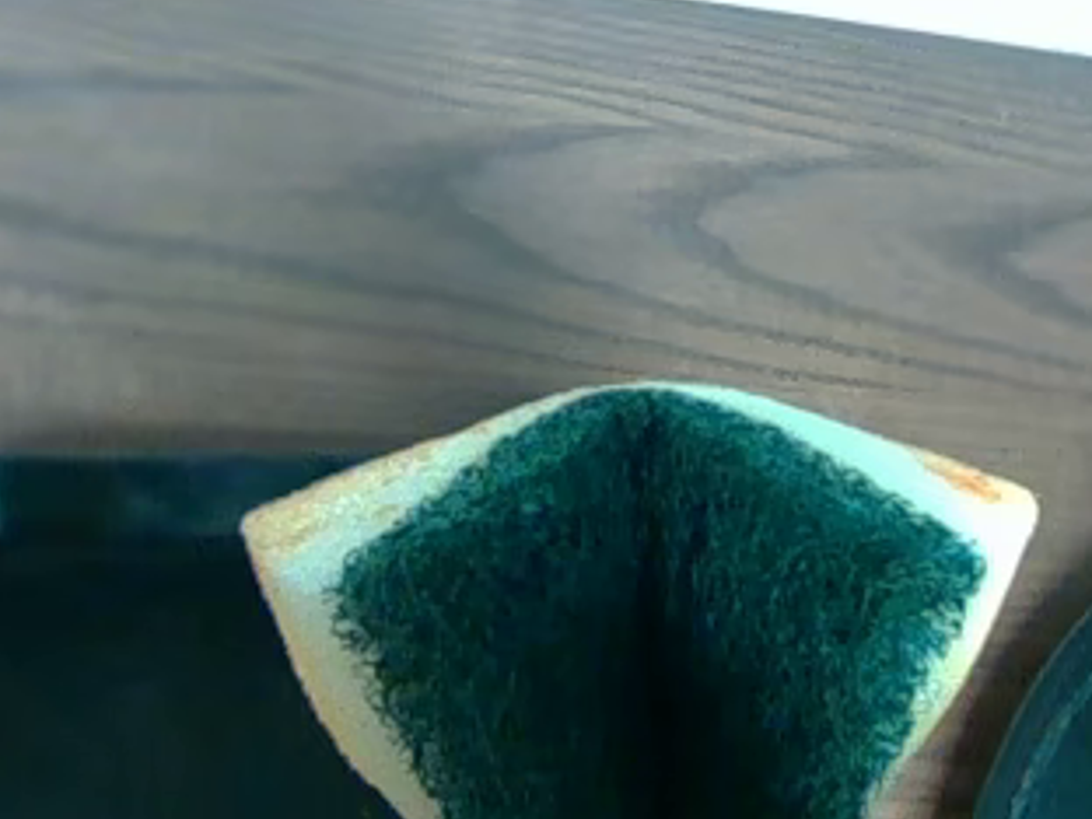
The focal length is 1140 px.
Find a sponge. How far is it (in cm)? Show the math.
Position in the image: (631, 603)
Endpoints: (480, 424), (866, 810)
Span in pixels = sqrt((866 - 480)^2 + (810 - 424)^2) = 546 px
True span ≈ 3.8 cm
Depth = focal length * true span / span in pixels = 1140 * 3.8 / 546 = 7.9 cm
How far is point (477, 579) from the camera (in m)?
0.075
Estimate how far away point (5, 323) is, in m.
0.325
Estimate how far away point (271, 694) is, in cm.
29.7
